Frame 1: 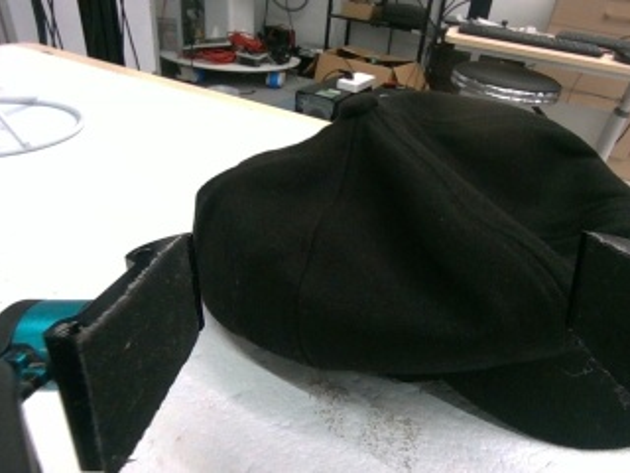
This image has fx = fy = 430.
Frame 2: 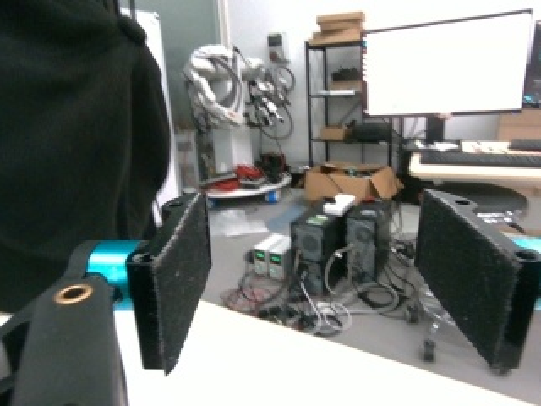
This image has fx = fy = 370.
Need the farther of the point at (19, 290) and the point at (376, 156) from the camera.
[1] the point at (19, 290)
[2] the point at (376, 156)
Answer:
2
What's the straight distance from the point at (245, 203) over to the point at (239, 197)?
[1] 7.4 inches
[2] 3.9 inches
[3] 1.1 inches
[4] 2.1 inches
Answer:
2
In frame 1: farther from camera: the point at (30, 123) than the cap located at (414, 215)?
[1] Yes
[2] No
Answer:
1
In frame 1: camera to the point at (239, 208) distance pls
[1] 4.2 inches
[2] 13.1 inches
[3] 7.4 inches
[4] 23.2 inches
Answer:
3
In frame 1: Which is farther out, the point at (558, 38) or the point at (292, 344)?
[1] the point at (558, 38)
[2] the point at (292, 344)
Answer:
1
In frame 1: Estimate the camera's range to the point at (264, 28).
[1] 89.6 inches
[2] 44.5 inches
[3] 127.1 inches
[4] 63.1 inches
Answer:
3
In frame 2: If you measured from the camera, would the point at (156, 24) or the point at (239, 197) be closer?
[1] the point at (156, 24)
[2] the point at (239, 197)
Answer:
1
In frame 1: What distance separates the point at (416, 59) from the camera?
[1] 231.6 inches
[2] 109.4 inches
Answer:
2
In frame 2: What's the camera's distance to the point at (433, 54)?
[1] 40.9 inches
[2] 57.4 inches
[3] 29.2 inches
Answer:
2
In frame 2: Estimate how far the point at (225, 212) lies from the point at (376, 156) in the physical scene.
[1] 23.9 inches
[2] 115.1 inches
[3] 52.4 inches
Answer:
3
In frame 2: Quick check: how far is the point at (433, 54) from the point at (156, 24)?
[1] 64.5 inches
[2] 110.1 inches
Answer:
1
